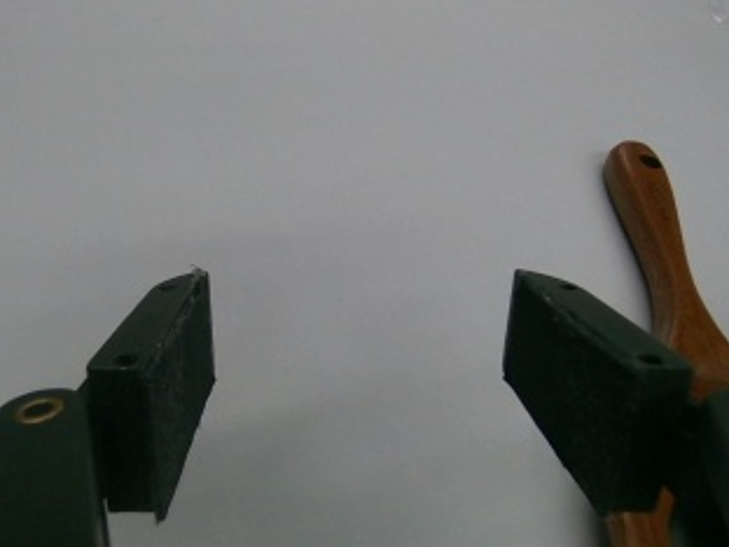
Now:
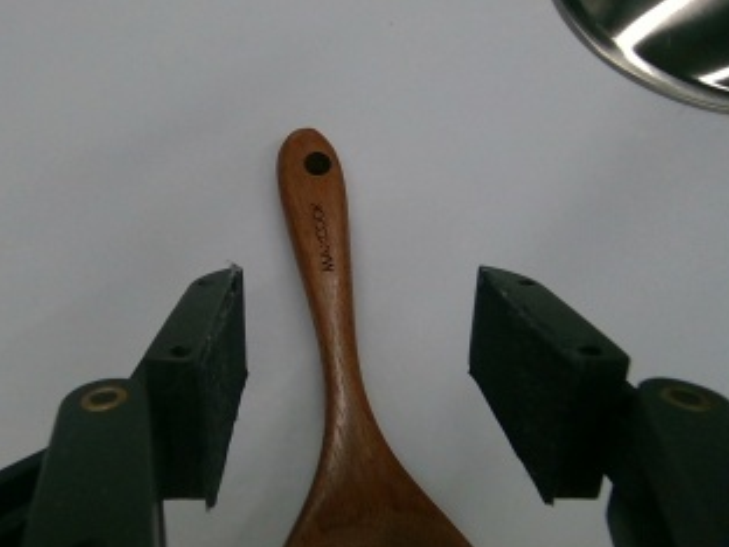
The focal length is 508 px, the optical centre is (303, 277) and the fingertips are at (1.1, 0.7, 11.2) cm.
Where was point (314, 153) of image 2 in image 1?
[645, 154]
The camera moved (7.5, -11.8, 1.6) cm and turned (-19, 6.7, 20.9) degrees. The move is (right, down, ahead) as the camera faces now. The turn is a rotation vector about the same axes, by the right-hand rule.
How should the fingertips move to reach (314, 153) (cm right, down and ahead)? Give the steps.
In image 1: (645, 154)
Lens distortion: small
Without the rotation = (645, 154) rotated by (19, -6.7, -20.9) degrees = (516, -154)
Shift in y = -154 - 153 = -307 px
Pixels from centre = -154 - 277 = -431 px
Depth = (focal length · move down - pixels from centre · move ahead) / shift = (508 · (-11.8) - (-431) · 1.6) / (-307) = (-5994.4 - (-689.6)) / (-307) = -5304.8 / (-307) = 17.3 cm
Right of the camera = (x - centre x) · depth / focal length = (314 - 303) · 17.3 / 508 = 0.4 cm
Down from the camera = (y - centre y) · depth / focal length = (153 - 277) · 17.3 / 508 = -4.2 cm
Offset = (right, down, depth) - fingertips = (0.4, -4.2, 17.3) - (1.1, 0.7, 11.2) = (-0.7, -4.9, 6.1) cm
Is that point where the fingertips would close? no
